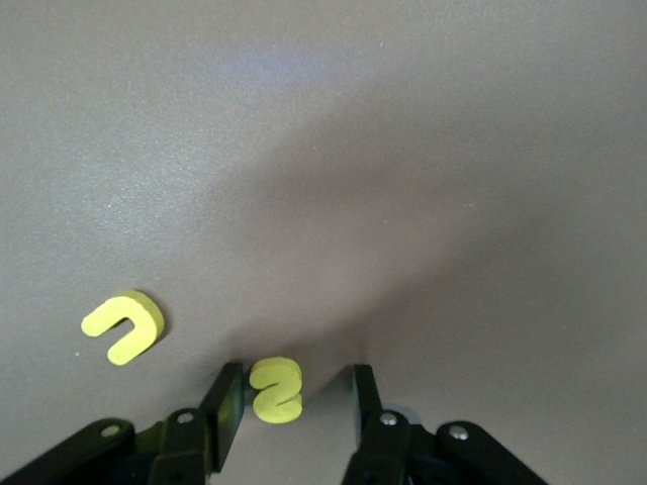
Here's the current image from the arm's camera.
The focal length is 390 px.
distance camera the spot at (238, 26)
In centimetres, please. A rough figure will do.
That's 13cm.

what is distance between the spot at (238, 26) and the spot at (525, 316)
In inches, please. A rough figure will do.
Close to 6in.

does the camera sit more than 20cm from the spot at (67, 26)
No.

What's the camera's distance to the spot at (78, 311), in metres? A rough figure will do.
Roughly 0.15m.

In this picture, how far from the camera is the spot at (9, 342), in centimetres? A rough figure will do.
Close to 15cm.

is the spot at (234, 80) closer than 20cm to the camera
Yes.

